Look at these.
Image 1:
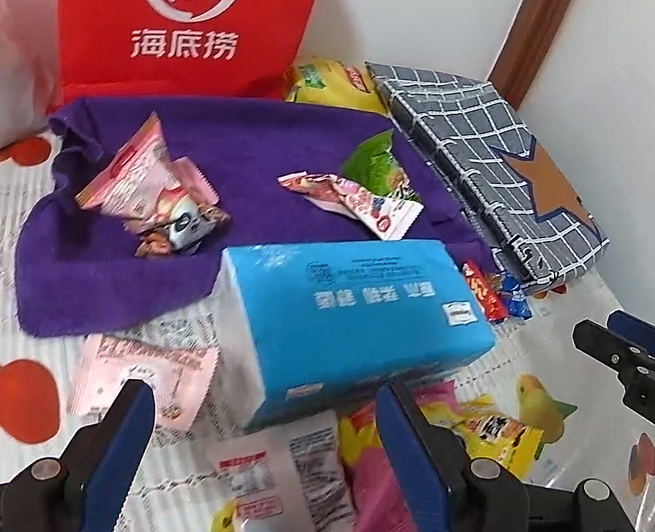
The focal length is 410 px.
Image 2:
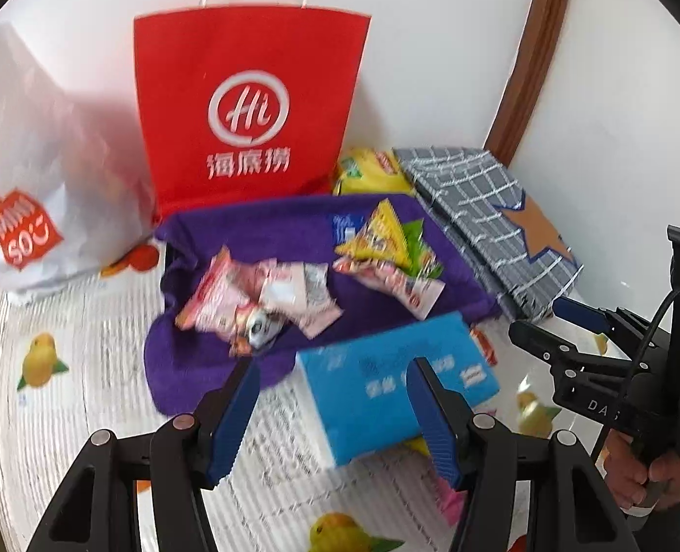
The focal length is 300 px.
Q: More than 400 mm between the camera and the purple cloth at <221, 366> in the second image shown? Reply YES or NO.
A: NO
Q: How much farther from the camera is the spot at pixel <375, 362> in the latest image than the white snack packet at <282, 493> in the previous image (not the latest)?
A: 41 mm
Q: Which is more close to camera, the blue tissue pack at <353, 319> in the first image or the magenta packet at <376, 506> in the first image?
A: the magenta packet
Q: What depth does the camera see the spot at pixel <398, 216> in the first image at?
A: roughly 304 mm
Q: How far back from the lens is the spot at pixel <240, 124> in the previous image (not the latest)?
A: roughly 384 mm
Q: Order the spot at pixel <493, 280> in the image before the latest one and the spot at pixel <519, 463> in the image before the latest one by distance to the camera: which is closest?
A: the spot at pixel <519, 463> in the image before the latest one
